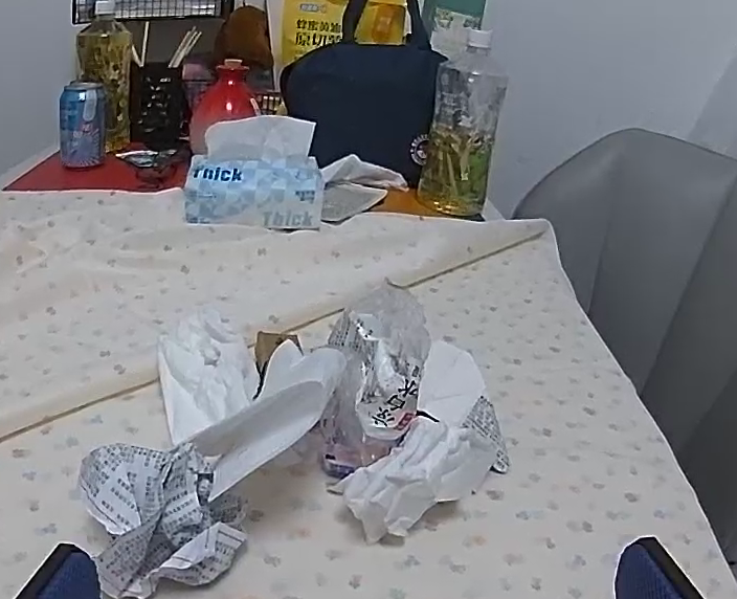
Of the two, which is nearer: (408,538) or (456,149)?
(408,538)

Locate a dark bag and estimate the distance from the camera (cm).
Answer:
[361,101], 81.9 cm

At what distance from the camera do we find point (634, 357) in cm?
80.3

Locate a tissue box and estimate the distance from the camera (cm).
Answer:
(253, 190), 62.2 cm

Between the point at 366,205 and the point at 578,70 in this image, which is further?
the point at 578,70

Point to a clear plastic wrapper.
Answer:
(382, 368)

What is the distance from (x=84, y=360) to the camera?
1.318 ft

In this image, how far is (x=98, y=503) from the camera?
244mm

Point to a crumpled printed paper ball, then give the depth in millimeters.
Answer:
(162, 525), 237 millimeters

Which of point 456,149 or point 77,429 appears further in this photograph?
point 456,149

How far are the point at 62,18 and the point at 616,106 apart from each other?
1.081 metres

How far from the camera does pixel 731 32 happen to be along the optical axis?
1.124m

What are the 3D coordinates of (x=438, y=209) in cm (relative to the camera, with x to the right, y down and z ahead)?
(8.8, -11.4, 81.1)

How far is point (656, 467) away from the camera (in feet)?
1.261

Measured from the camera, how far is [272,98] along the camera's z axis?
979 mm

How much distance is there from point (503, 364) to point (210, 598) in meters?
0.291

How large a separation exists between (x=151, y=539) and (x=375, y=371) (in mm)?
129

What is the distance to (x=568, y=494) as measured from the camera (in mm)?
352

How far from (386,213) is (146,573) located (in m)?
0.591

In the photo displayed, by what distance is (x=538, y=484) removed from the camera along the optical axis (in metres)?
0.357

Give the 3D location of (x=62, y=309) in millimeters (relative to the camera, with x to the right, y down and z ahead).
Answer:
(-235, 3, 457)
